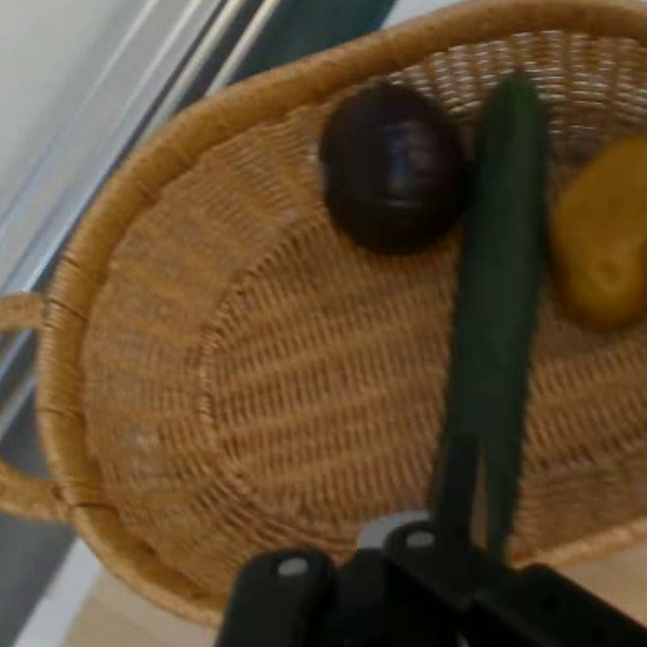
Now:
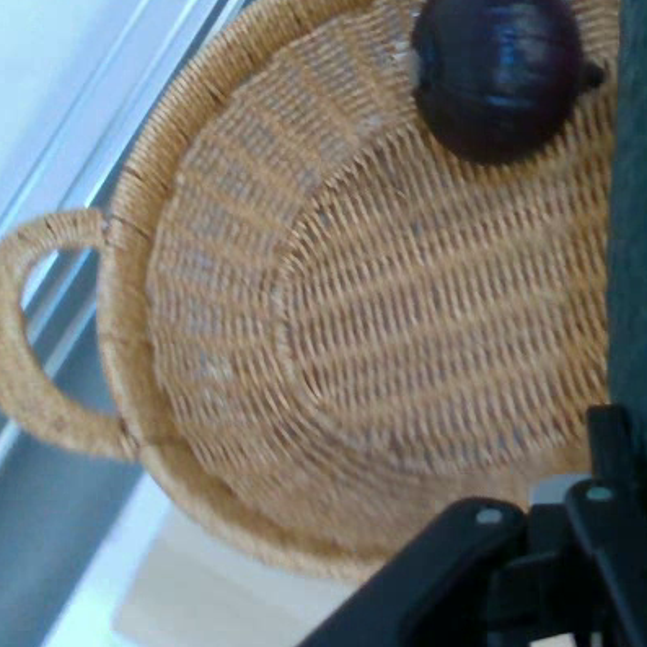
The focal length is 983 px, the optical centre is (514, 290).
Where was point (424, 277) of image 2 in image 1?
[333, 355]
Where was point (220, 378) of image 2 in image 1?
[147, 447]
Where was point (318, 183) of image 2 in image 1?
[240, 268]
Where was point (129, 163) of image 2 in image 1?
[67, 253]
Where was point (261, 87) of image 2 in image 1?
[187, 184]
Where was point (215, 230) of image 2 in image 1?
[146, 311]
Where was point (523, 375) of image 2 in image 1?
[418, 445]
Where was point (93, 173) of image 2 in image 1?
[37, 254]
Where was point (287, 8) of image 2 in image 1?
[210, 119]
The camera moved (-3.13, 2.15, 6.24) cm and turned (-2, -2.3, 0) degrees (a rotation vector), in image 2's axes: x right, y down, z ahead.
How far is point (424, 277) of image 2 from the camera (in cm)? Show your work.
Same point in image 1: (333, 355)
Lens distortion: small
Corrected for the turn = (333, 355) rotated by (2, 2.3, 0) degrees = (374, 320)
Disparity in x = 374 - 424 = -50 px
Pixels from centre = 374 - 514 = -140 px
Depth = (focal length * move right - pixels from centre * move ahead) / disparity = (983 * (-3.13) - (-140) * 6.24) / (-50) = (-3076.79 - (-873.6)) / (-50) = -2203.19 / (-50) = 44.1 cm
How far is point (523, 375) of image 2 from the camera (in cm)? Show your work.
Same point in image 1: (418, 445)
Lens distortion: small
Corrected for the turn = (418, 445) rotated by (2, 2.3, 0) degrees = (458, 410)
Disparity in x = 458 - 523 = -65 px
Pixels from centre = 458 - 514 = -56 px
Depth = (focal length * move right - pixels from centre * move ahead) / disparity = (983 * (-3.13) - (-56) * 6.24) / (-65) = (-3076.79 - (-349.44)) / (-65) = -2727.35 / (-65) = 42.0 cm
